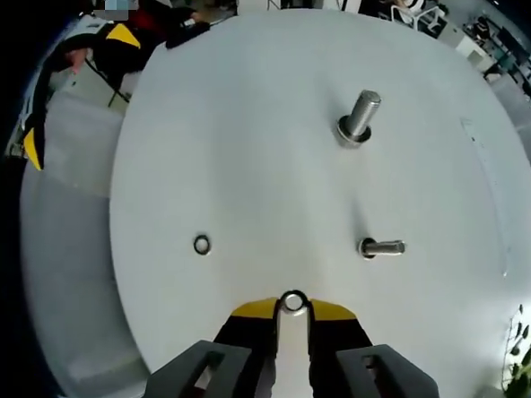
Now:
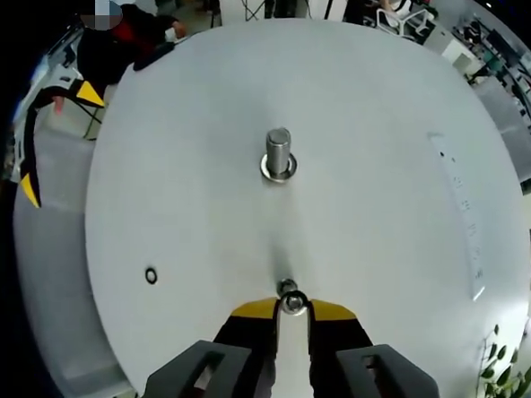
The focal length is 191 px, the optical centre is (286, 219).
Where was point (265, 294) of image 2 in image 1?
[346, 255]
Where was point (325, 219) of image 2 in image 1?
[394, 182]
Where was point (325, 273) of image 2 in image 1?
[398, 233]
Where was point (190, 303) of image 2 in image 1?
[257, 272]
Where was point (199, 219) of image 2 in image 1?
[271, 176]
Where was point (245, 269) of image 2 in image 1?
[325, 228]
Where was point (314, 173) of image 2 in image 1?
[380, 141]
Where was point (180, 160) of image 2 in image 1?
[243, 120]
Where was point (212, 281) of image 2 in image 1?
[287, 244]
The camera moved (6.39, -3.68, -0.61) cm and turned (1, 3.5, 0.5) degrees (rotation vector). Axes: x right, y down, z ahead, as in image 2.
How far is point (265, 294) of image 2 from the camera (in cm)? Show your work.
Same point in image 1: (346, 255)
Lens distortion: small
Without the rotation = (346, 255) rotated by (-1, -3.5, -0.5) degrees = (334, 257)
Parallax in x = 334 − 265 = 69 px
Pixels from centre = 334 − 286 = 48 px
Depth = (focal length × move right − pixels from centre × move ahead) / parallax = (191 × 6.39 − 48 × (-0.61)) / 69 = (1220.49 − (-29.28)) / 69 = 1249.77 / 69 = 18.1 cm
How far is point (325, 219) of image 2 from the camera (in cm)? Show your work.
Same point in image 1: (394, 182)
Lens distortion: too large to triangulate
Depth ≈ 18.9 cm
